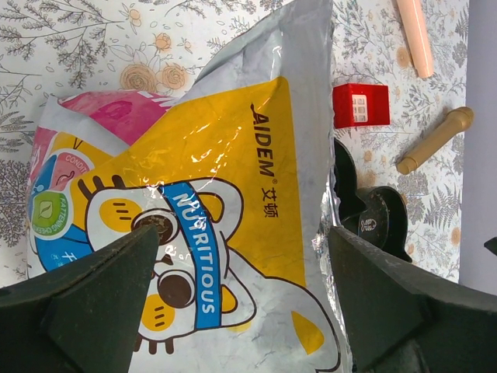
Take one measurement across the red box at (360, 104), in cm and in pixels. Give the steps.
Actual span ≈ 6.9 cm
Endpoints: (359, 84), (362, 125)
Apparent span = sqrt((362 - 359)^2 + (125 - 84)^2) = 41 px
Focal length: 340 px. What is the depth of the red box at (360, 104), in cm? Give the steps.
Distance = focal length * actual span / apparent span = 340 * 6.9 / 41 = 57.2 cm
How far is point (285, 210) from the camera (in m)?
0.161
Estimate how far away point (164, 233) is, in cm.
18.2
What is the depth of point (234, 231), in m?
0.175
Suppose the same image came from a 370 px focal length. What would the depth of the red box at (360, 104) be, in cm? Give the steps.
Distance = focal length * actual span / apparent span = 370 * 6.9 / 41 = 62.3 cm
